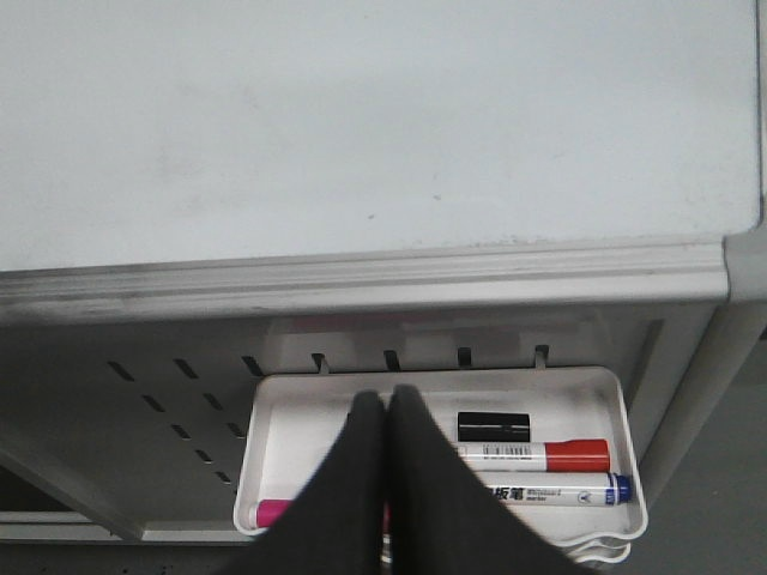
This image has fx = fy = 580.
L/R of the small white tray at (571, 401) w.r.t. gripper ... right
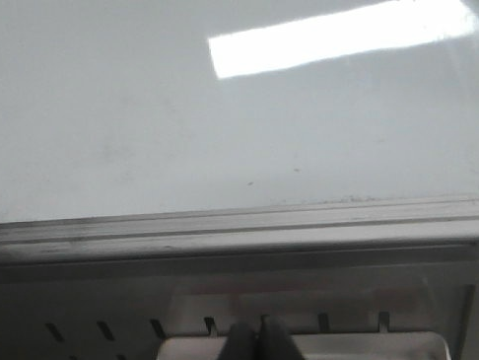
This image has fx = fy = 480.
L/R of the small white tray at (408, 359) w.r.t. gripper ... right
